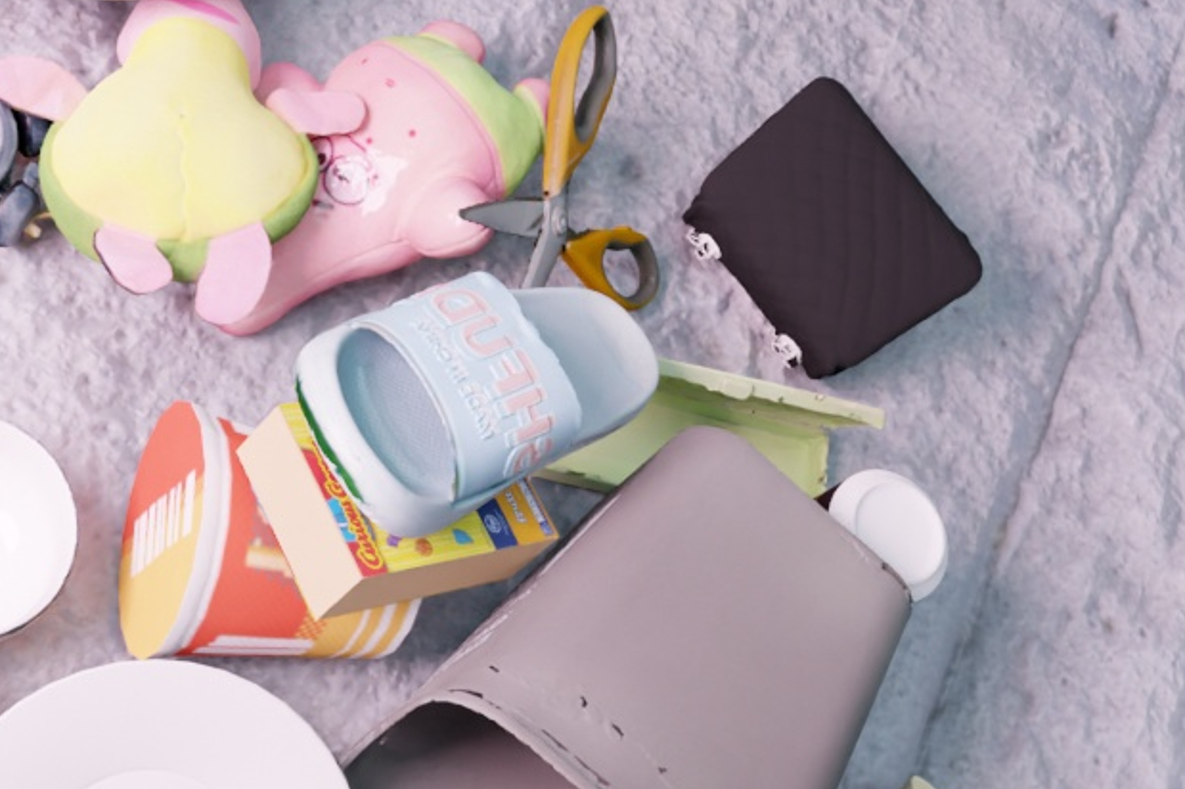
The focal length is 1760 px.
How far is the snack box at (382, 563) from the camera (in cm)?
81.4
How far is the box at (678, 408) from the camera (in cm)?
98.5
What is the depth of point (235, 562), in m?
0.80
